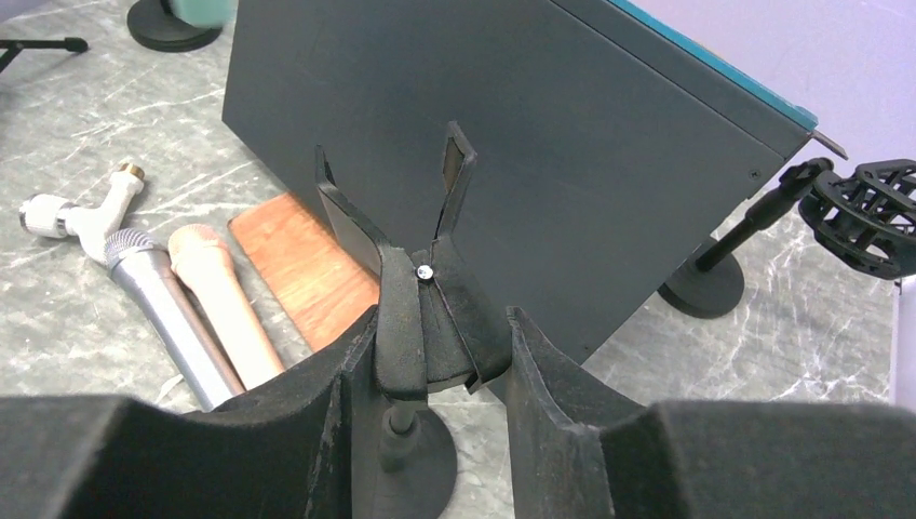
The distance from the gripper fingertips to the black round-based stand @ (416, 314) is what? approx. 24 mm
